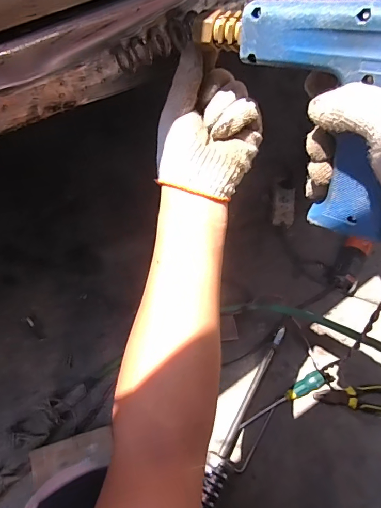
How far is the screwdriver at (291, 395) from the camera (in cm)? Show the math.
Edges: (242, 429), (326, 373)
True size parallel to the image plane ≈ 20.9 cm
Apparent size = √((326 − 242)² + (429 − 373)²) = 101 px
Focal length ≈ 370 px
Distance = focal length × true size ÷ apparent size = 370 × 20.9 ÷ 101 = 76.6 cm
